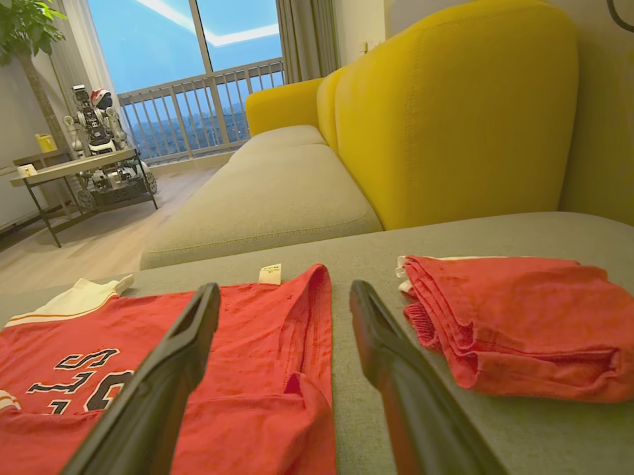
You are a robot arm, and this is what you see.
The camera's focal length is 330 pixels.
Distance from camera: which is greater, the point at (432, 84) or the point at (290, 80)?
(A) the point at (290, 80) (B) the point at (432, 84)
A
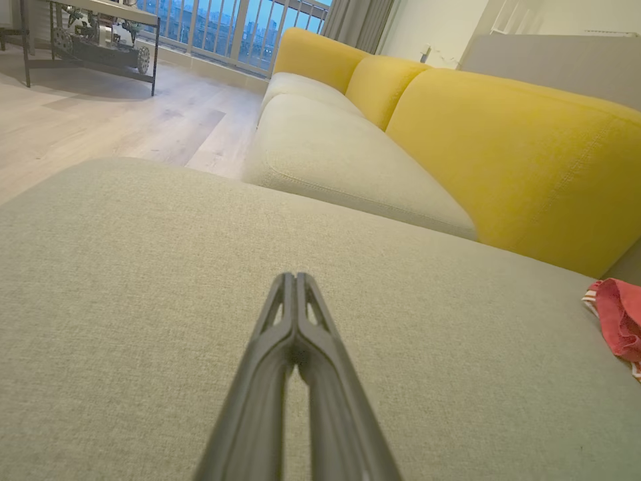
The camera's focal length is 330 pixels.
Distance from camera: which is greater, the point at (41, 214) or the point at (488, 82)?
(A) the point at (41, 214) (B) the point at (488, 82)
B
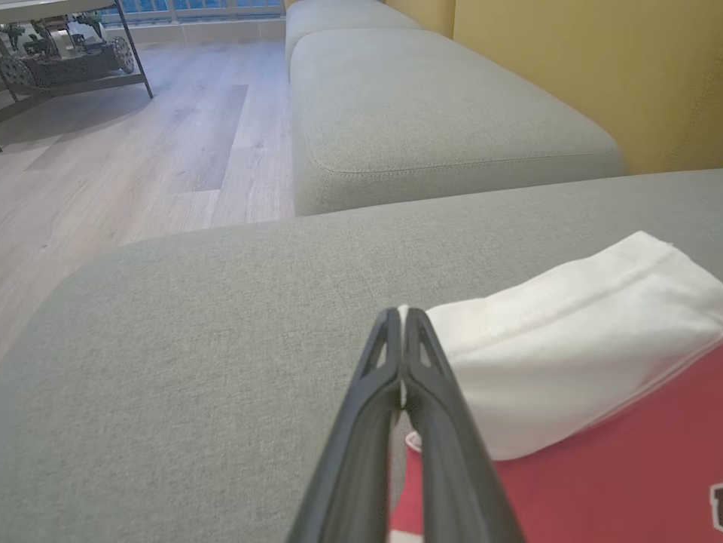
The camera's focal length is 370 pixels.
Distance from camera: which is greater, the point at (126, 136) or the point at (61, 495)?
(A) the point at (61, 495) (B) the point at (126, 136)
B
